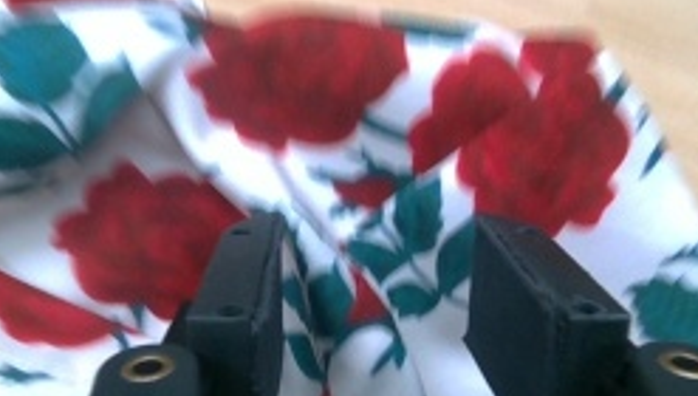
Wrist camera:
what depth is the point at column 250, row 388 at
68 mm
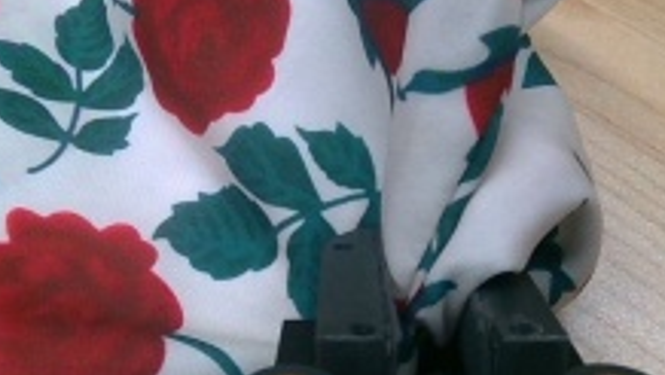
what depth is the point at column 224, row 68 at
109 mm
